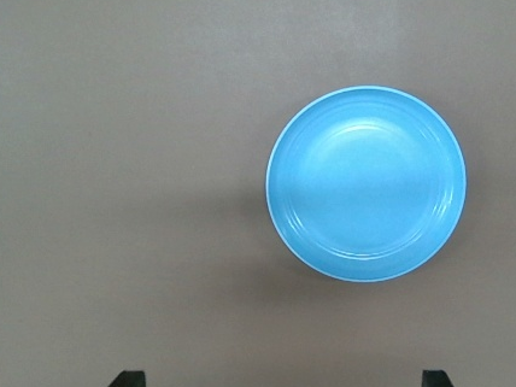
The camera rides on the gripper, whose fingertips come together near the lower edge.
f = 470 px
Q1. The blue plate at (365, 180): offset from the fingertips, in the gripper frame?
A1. right 6.2 cm, up 5.9 cm, forward 32.0 cm

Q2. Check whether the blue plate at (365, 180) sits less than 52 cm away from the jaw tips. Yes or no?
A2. yes

